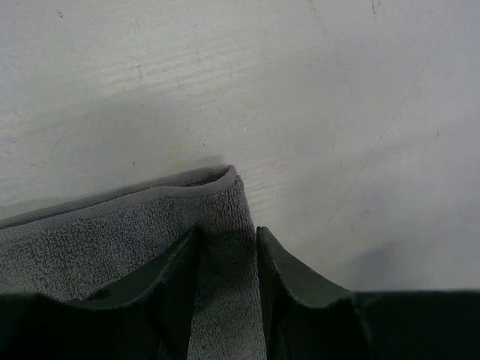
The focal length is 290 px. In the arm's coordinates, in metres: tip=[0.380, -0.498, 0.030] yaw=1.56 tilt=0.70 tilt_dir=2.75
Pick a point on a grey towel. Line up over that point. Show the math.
Grey towel: at (62, 251)
Where the gripper would land: (228, 230)
Offset right in the image: about -0.076 m
Offset up in the image: about -0.004 m
Image right, in the arm's axes = (cos(yaw), sin(yaw)) = (cos(1.56), sin(1.56)) = (0.011, 1.000)
Image up, in the arm's axes = (-sin(yaw), cos(yaw)) = (-1.000, 0.011)
Move = offset right * image right + offset up * image up = -0.076 * (0.011, 1.000) + (-0.004) * (-1.000, 0.011) = (0.003, -0.076) m
Target = tip + move = (0.380, -0.498) + (0.003, -0.076) = (0.383, -0.574) m
Distance to move = sqrt(0.003^2 + (-0.076)^2) = 0.076 m
Lined up before the move (within 0.02 m)? 0.076 >= 0.02, so no
